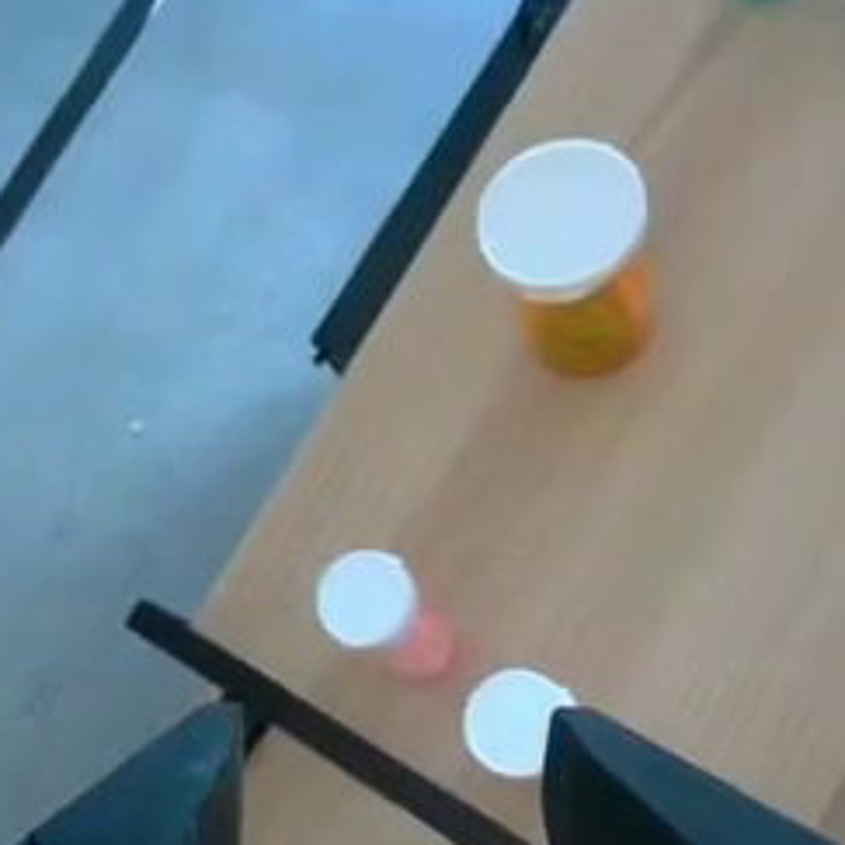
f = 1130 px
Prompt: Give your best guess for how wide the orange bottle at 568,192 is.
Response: 4.0cm.

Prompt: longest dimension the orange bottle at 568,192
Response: 6.9cm.

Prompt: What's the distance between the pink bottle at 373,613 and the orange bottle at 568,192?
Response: 12.4cm.

